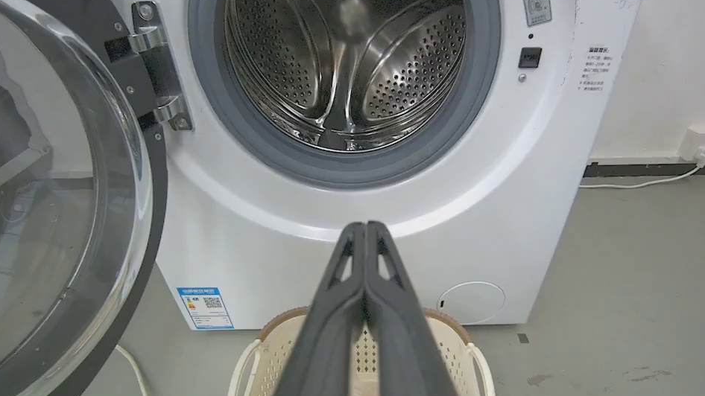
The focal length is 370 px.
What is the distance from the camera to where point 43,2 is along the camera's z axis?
0.28m

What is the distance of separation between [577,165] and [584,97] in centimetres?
8.8

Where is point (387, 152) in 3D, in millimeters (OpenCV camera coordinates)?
(46, -60, 481)

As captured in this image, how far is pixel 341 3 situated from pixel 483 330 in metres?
0.66

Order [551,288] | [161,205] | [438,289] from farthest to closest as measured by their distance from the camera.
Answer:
1. [551,288]
2. [438,289]
3. [161,205]

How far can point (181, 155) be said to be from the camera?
0.47 metres

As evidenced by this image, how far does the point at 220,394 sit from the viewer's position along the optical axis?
579mm

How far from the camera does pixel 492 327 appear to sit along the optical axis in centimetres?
65.1

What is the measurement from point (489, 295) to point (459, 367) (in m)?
0.15

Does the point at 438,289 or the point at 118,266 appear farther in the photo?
the point at 438,289

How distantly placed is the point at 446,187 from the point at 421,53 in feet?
1.11

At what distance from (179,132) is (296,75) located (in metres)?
0.36

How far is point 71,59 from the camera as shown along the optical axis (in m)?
0.24

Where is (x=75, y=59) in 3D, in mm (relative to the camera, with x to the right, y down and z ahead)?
(-177, -89, 239)

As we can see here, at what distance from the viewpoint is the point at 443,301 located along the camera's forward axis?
0.59 meters

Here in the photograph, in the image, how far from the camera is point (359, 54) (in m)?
0.72

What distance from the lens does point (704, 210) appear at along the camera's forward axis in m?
0.88

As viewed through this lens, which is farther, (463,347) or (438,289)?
(438,289)

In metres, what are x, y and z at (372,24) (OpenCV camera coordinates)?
(0.036, -0.326, 0.689)

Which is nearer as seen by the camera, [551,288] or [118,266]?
[118,266]

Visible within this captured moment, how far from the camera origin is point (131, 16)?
386 mm

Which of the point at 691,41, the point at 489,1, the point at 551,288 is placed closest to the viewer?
the point at 489,1

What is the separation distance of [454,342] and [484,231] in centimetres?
16.0
